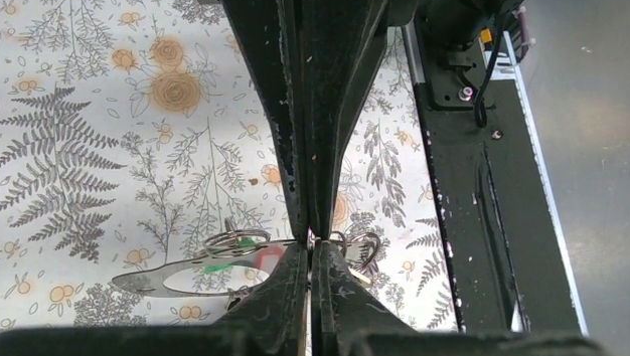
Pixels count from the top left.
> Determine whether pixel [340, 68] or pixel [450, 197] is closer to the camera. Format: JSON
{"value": "pixel [340, 68]"}
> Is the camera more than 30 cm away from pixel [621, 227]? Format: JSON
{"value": true}
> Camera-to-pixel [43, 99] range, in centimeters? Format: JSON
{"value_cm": 37.5}
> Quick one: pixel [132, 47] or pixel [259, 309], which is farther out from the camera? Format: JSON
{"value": "pixel [132, 47]"}
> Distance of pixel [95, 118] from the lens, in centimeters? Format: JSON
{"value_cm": 37.8}
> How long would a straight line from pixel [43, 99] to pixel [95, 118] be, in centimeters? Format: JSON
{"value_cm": 4.5}
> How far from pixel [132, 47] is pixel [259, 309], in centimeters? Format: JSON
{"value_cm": 38.7}
